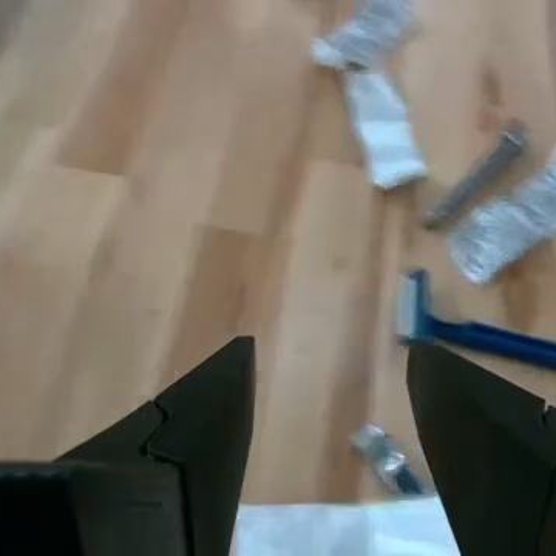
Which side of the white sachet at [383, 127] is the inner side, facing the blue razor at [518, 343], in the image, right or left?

Right.

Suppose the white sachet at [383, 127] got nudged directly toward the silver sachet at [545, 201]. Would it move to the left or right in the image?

Right.

